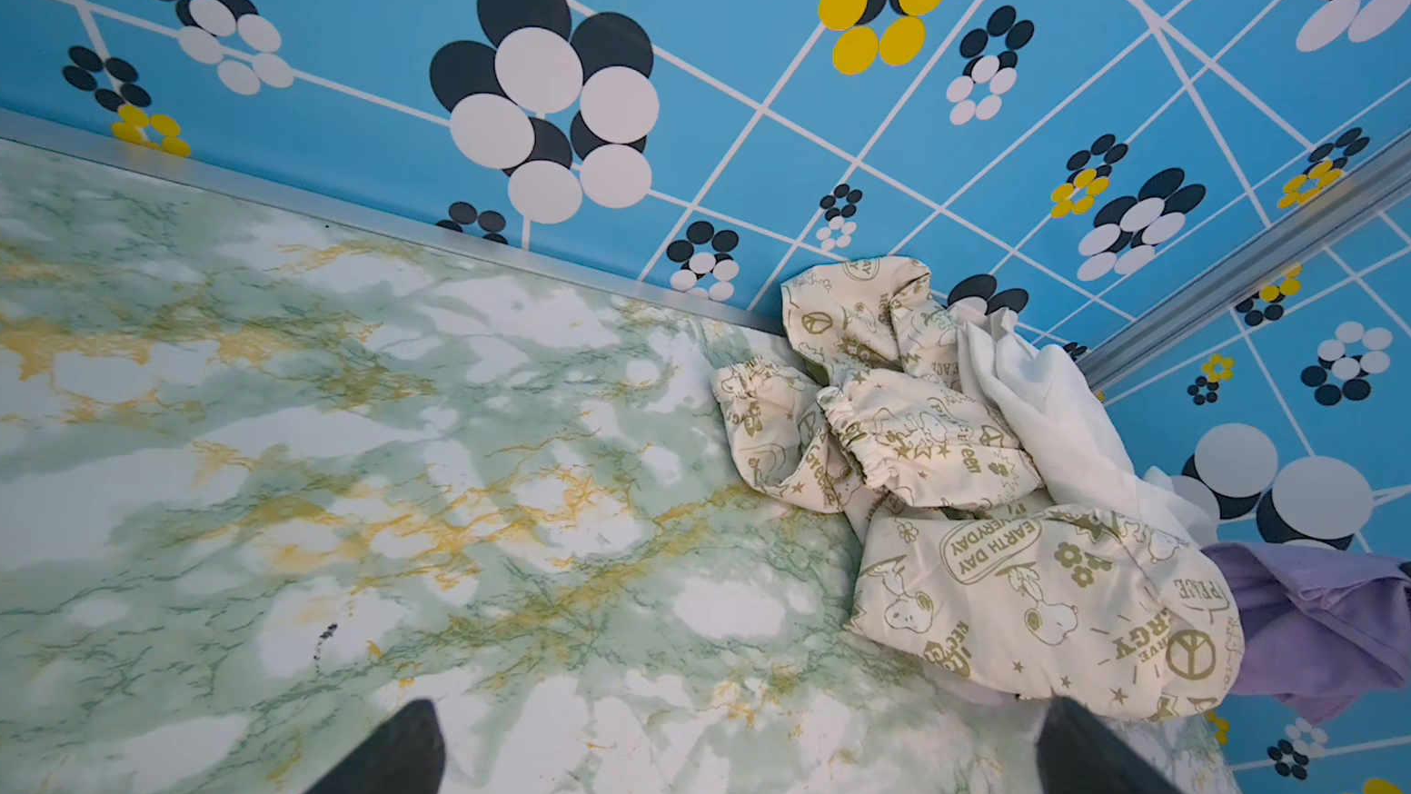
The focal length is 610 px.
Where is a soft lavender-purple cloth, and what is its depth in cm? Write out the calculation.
Position in the image: (1320, 629)
Edge pixels: (1305, 720), (1310, 547)
Apparent size = √((1310 − 1305)² + (720 − 547)²) = 173 px
Actual size ≈ 12.9 cm
Depth = focal length × actual size / apparent size = 610 × 12.9 / 173 = 45.5 cm
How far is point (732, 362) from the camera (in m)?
0.552
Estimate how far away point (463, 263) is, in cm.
45.0
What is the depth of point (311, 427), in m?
0.338
